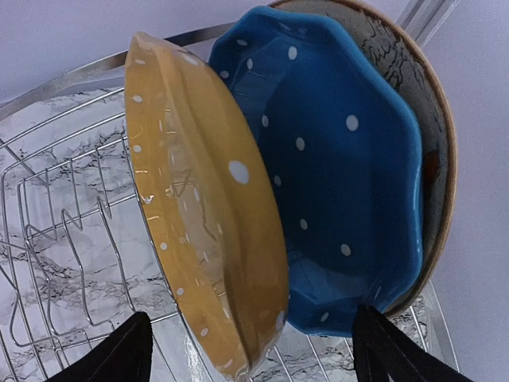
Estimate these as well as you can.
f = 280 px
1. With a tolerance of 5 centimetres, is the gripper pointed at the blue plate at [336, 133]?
No.
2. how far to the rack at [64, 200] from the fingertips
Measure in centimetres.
25.0 centimetres from the fingertips.
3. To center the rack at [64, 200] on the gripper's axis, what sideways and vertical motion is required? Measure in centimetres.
It's 19.3 centimetres left and 3.1 centimetres down.
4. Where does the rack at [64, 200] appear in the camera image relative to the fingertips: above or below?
In the camera image, the rack at [64, 200] is above the fingertips.
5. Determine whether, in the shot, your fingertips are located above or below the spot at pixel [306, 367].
In the shot, the fingertips are above the spot at pixel [306, 367].
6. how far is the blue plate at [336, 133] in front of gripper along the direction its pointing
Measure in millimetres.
About 56 millimetres.
